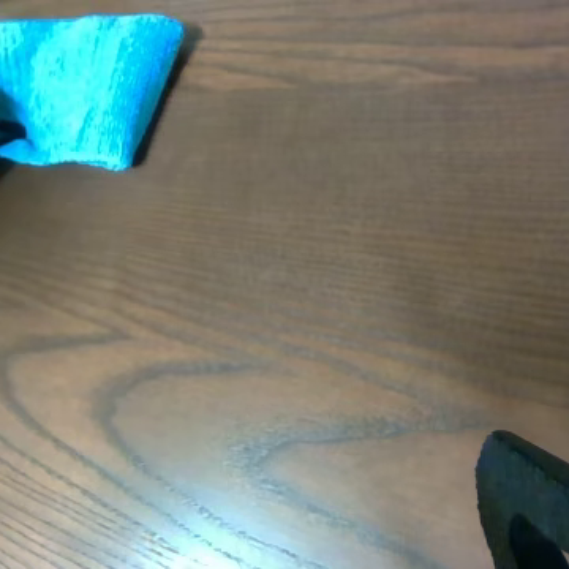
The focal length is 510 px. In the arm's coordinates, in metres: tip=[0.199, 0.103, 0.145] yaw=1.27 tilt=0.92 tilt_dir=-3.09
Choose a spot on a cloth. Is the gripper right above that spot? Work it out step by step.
Cloth: pixel (78, 70)
Going straight down, the gripper lands at: (368, 491)
Gap right in the image: about -0.167 m
Gap up in the image: about 0.279 m
Image right, in the arm's axes = (cos(yaw), sin(yaw)) = (cos(1.27), sin(1.27)) = (0.296, 0.955)
Image up, in the arm's axes = (-sin(yaw), cos(yaw)) = (-0.955, 0.296)
Move = gap right * image right + gap up * image up = -0.167 * (0.296, 0.955) + 0.279 * (-0.955, 0.296) = (-0.316, -0.077) m
Target = tip + move = (0.199, 0.103) + (-0.316, -0.077) = (-0.117, 0.026) m
Distance to move = sqrt((-0.316)^2 + (-0.077)^2) = 0.325 m
Lined up (within 0.02 m)? 0.325 >= 0.02, so no
